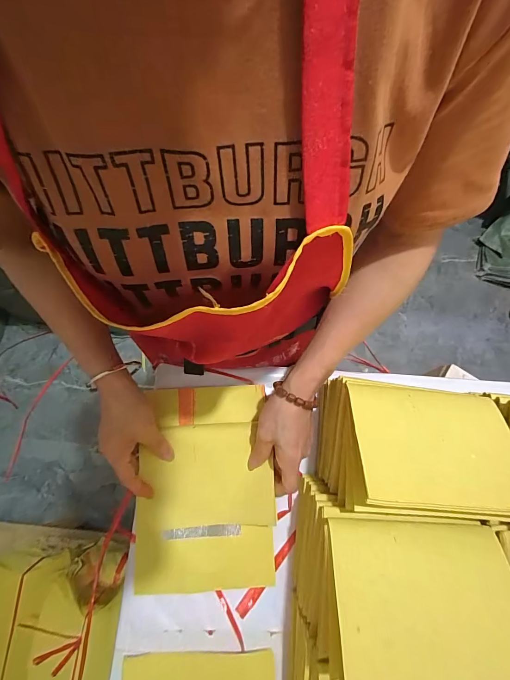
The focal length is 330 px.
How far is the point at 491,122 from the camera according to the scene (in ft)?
0.681

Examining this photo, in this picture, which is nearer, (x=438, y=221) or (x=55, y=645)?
(x=438, y=221)

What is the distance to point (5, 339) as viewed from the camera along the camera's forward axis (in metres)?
1.374

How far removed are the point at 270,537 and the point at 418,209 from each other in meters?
0.373

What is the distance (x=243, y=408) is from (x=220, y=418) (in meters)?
0.031

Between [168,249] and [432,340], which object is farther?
[432,340]

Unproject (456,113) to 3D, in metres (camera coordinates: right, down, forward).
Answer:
(0.117, -0.132, 0.189)

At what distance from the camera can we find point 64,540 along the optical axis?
109.6cm

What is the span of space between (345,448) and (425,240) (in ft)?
0.678

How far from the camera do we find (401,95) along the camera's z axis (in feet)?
0.522

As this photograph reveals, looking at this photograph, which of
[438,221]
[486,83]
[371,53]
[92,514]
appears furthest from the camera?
[92,514]

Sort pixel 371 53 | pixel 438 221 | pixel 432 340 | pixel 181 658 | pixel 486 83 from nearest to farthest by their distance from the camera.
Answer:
pixel 371 53, pixel 486 83, pixel 438 221, pixel 181 658, pixel 432 340

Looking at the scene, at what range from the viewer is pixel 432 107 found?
0.170 meters

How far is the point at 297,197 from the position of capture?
175mm

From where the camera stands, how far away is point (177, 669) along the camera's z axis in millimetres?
348

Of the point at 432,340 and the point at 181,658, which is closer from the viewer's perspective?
the point at 181,658

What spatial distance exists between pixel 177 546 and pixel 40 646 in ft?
2.232

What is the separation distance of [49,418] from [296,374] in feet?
4.308

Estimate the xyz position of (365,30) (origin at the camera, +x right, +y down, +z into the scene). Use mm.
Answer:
(44, -123, 130)

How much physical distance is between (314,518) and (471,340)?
142.9cm

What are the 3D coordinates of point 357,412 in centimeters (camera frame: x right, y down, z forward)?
(9.7, 6.8, 30.6)

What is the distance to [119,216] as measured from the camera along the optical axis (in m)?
0.173

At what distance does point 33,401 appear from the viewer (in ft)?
4.307
